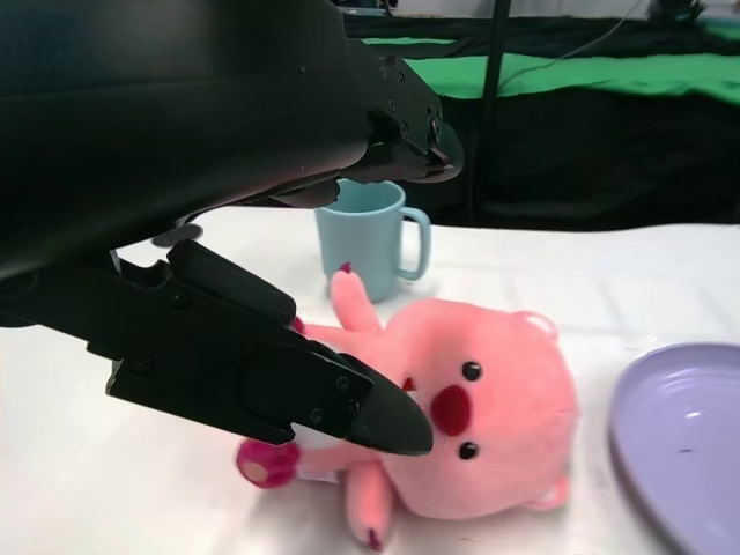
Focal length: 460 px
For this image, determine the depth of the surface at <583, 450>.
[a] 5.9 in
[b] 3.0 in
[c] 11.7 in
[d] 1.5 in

[c]

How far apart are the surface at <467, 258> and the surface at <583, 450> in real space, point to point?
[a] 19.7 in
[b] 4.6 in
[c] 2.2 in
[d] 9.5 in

[d]

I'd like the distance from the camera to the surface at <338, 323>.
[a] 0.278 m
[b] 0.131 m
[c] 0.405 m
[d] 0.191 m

[c]

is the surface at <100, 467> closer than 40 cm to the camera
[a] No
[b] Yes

[b]

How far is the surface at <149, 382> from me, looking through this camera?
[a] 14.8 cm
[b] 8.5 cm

[b]

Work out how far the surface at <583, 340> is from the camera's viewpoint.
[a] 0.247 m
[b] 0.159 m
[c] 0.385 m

[c]

